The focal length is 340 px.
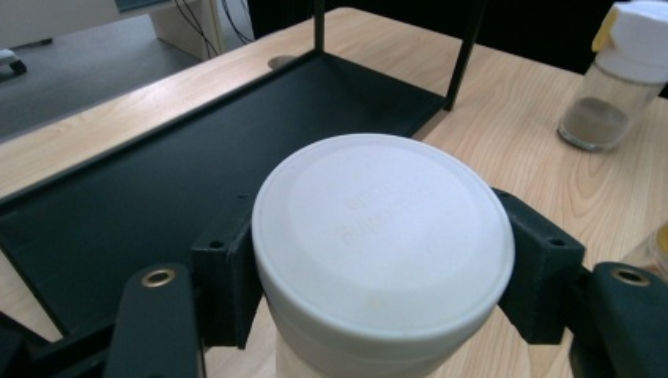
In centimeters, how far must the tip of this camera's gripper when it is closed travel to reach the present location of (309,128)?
28.7

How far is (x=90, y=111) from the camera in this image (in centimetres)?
41.8

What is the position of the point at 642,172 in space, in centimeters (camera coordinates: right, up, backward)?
(33.7, 1.9, -37.2)

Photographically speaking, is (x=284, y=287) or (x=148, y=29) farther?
(x=148, y=29)

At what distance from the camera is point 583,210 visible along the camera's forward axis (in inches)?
13.01

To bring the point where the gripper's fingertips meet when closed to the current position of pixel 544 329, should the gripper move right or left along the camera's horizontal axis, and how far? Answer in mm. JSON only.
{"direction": "right", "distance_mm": 35}

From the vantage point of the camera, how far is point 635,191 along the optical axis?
1.151ft

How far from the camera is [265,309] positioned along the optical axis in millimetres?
250

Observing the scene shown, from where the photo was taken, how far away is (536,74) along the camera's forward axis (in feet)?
1.71

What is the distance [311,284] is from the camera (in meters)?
0.06

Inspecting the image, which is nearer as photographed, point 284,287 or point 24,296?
point 284,287

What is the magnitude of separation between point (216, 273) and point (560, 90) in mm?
568

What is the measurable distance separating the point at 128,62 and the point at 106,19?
60.8 centimetres

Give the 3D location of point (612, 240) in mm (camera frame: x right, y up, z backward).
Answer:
(250, -46, -306)

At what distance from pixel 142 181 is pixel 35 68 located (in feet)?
6.98

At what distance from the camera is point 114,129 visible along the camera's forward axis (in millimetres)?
390

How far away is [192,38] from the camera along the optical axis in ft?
6.22

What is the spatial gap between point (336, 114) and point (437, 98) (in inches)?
5.38

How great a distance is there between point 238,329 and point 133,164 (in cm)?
32.4

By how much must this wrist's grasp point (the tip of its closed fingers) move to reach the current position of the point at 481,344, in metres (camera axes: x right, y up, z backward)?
(0.093, -0.101, -0.125)

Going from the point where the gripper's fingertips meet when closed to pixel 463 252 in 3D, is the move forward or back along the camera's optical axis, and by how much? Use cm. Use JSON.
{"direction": "back", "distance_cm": 4.5}

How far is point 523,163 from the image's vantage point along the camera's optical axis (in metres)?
0.38

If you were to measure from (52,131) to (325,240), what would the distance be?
1.501 feet

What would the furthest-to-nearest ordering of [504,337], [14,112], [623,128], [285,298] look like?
[14,112] > [623,128] > [504,337] > [285,298]

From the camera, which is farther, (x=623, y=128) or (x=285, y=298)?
(x=623, y=128)

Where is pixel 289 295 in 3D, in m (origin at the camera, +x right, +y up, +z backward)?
(-0.008, -0.019, -0.062)

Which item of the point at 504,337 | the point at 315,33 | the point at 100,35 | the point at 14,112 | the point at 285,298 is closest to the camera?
the point at 285,298
